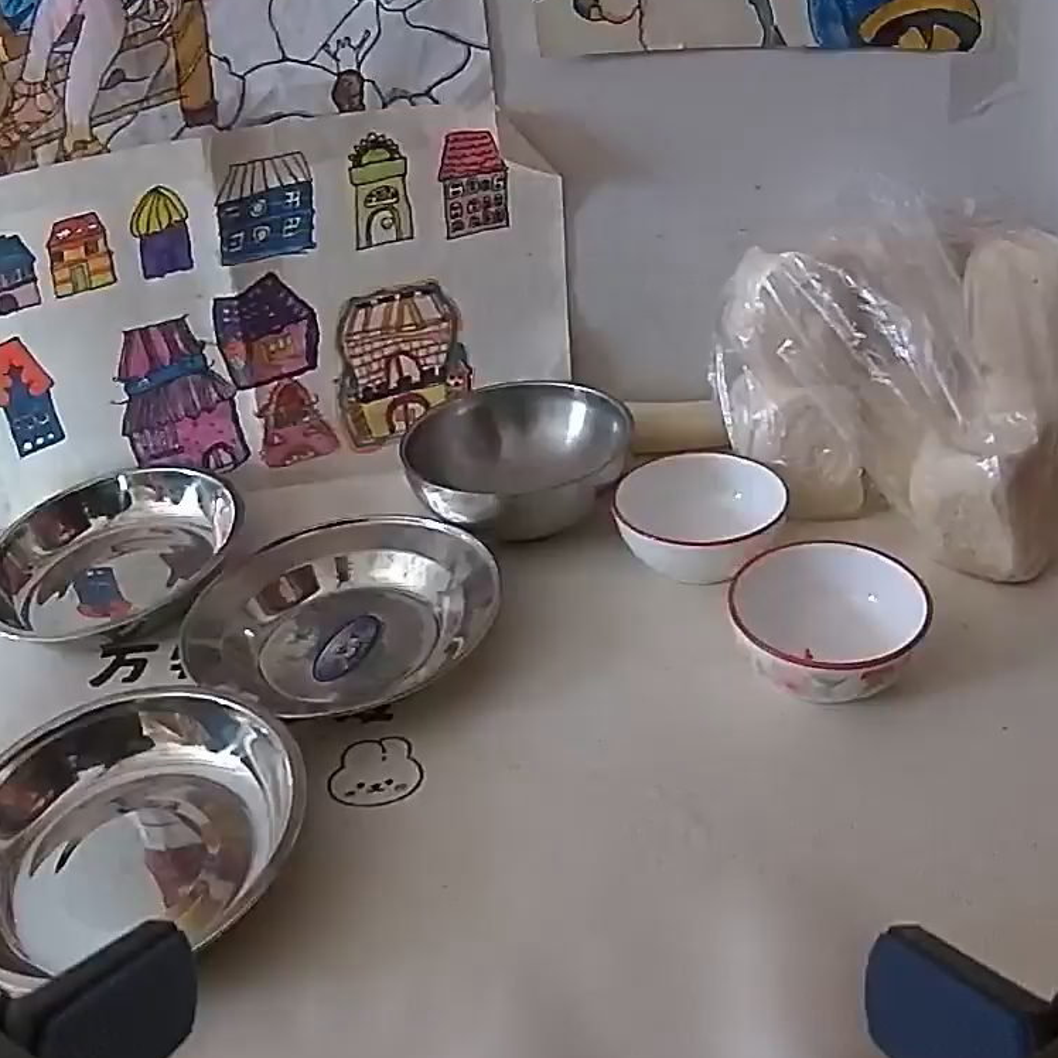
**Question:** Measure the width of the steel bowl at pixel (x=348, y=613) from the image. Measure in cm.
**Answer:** 15.8

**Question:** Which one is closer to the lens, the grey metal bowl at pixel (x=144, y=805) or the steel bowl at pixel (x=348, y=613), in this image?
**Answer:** grey metal bowl

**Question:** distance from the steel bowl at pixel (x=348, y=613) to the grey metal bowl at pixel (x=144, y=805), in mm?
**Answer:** 155

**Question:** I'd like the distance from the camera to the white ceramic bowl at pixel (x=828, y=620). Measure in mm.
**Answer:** 467

